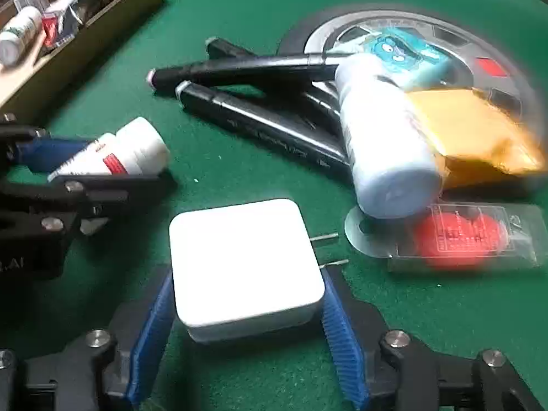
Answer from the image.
Prompt: Determine the physical width of the white square charger. A rough figure will do.
Response: 5 centimeters

Prompt: When you look at this picture and think about how far things are from the camera, which would you say is nearer, the orange packet or the white square charger?
Response: the white square charger

Prompt: Estimate the true distance between the orange packet at (x=473, y=130) and the white square charger at (x=240, y=257). A rough figure will do.
Response: 13 centimeters

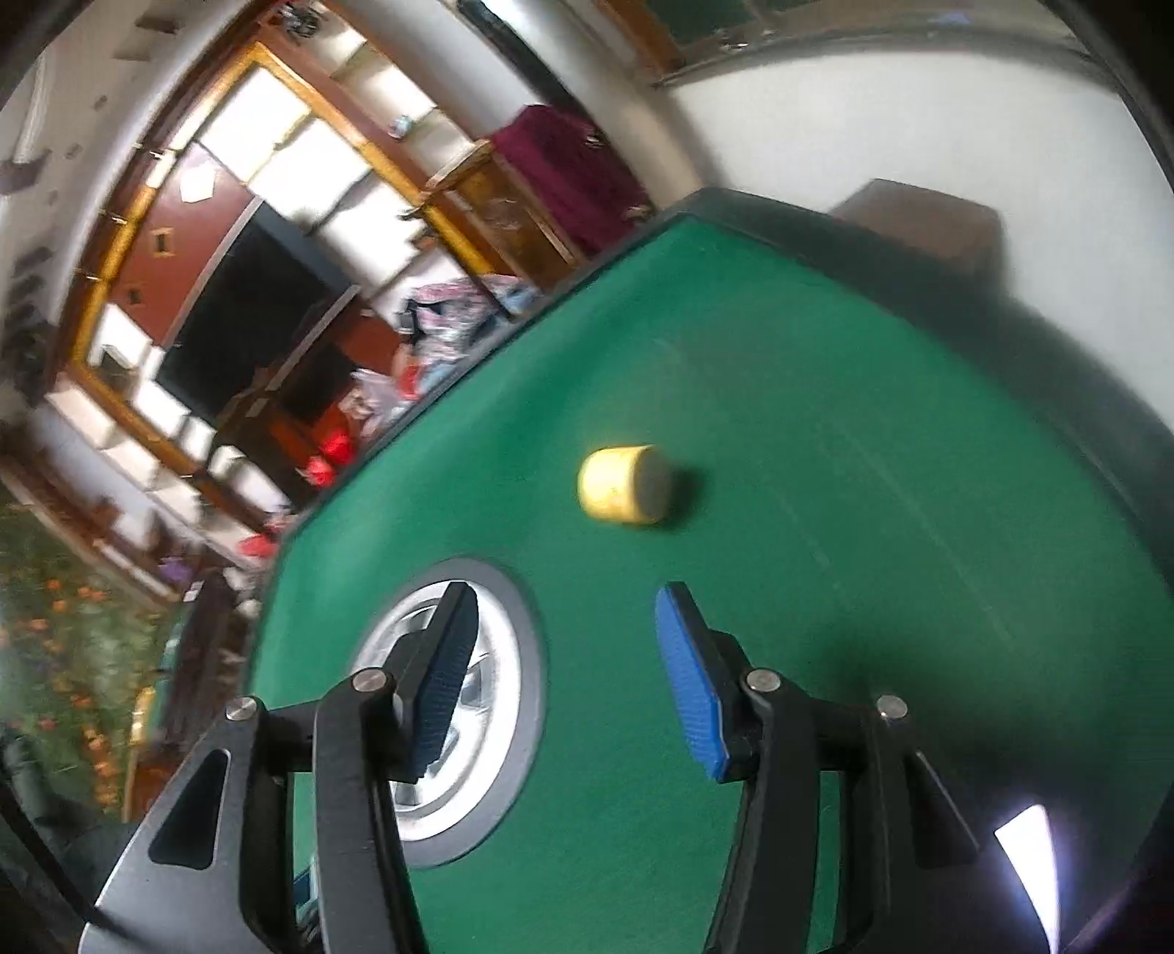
Prompt: Determine the physical width of the yellow cylinder. A rough figure will do.
Response: 5 centimeters

